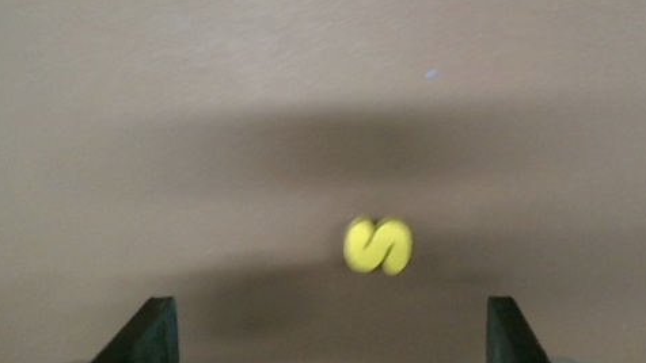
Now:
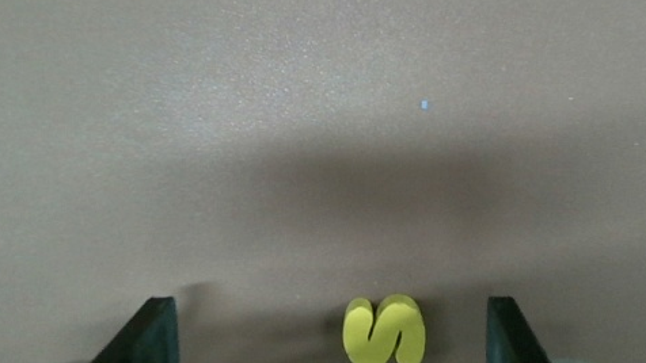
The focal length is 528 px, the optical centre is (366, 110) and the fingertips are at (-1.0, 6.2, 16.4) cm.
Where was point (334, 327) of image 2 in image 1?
[338, 237]
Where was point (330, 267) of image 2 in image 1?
[336, 195]
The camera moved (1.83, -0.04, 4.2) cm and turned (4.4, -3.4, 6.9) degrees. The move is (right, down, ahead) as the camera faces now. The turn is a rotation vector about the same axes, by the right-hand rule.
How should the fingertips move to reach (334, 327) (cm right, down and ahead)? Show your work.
In image 1: (338, 237)
Lens distortion: small
With the camera's turn undone = (338, 237) rotated by (-4.4, 3.4, -6.9) degrees = (387, 281)
Shift in x = 387 - 334 = 53 px
Pixels from centre = 387 - 366 = 21 px
Depth = (focal length * move right - pixels from centre * move ahead) / shift = (528 * 1.83 - 21 * 4.2) / 53 = (966.24 - 88.2) / 53 = 878.04 / 53 = 16.6 cm
Right of the camera = (x - centre x) * depth / focal length = (334 - 366) * 16.6 / 528 = -1.0 cm
Down from the camera = (y - centre y) * depth / focal length = (327 - 110) * 16.6 / 528 = 6.8 cm
Offset = (right, down, depth) - fingertips = (-1.0, 6.8, 16.6) - (-1.0, 6.2, 16.4) = (0.0, 0.6, 0.2) cm
If I closed now, would that point be between the fingertips? yes
